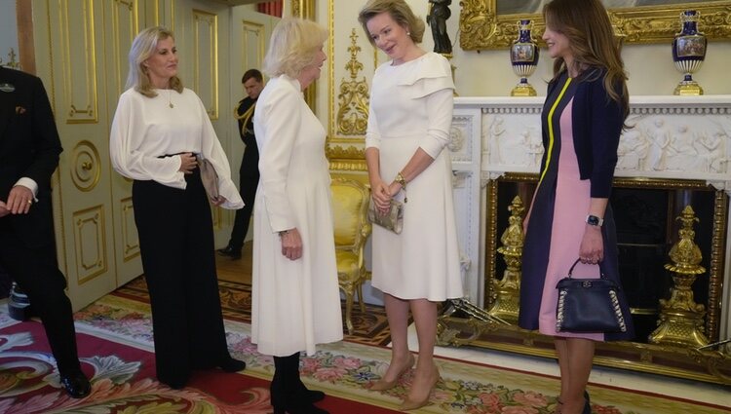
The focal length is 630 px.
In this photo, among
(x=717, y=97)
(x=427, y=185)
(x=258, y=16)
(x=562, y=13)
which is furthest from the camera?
(x=258, y=16)

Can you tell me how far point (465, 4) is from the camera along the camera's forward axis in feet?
12.3

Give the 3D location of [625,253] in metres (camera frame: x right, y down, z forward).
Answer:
(1.53, 0.28, 3.71)

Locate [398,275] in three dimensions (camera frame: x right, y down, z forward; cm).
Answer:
(14, 29, 264)

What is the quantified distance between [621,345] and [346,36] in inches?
99.3

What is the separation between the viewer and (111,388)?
9.47 ft

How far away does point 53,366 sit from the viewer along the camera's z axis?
3.15 metres

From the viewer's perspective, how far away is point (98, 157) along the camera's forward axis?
4.21 m

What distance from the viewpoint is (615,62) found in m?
2.10

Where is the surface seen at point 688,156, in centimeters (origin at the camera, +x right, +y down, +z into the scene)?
(164, -26, 320)

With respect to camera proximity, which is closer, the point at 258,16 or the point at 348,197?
the point at 348,197

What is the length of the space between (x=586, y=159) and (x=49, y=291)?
221cm

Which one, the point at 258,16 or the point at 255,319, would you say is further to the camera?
the point at 258,16

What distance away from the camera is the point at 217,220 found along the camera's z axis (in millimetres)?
5949

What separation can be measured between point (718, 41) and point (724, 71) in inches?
6.3

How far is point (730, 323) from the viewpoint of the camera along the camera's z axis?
325cm

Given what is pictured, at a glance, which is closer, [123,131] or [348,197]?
[123,131]

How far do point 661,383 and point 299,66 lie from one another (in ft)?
7.42

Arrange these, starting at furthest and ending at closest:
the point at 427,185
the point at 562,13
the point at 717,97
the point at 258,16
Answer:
the point at 258,16 → the point at 717,97 → the point at 427,185 → the point at 562,13

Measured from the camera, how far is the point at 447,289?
2596mm

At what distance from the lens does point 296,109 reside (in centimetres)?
218

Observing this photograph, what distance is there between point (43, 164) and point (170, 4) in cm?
264

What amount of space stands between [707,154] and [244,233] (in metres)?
3.84
